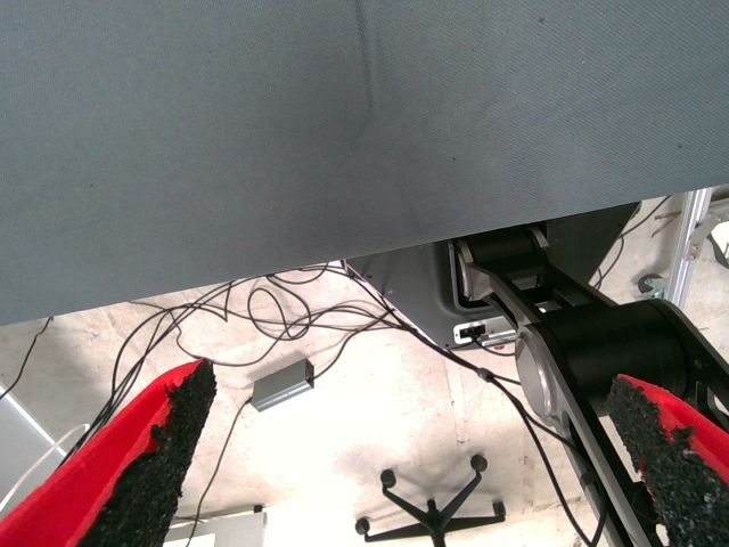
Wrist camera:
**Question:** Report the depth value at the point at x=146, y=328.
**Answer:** About 131 cm

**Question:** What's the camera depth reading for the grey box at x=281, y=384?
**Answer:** About 143 cm

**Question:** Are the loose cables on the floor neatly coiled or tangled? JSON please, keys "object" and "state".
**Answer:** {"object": "floor cables", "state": "tangled"}

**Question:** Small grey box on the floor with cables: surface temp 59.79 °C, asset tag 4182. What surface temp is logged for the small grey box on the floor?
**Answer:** The logged surface temp is 59.79 °C.

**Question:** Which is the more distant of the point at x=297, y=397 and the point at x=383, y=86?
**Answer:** The point at x=297, y=397

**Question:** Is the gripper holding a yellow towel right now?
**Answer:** No, there's no yellow towel in the gripper.

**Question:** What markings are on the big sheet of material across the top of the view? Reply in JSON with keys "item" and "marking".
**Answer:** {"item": "large grey sheet", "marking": "a faint dark streak and a few small dark specks"}

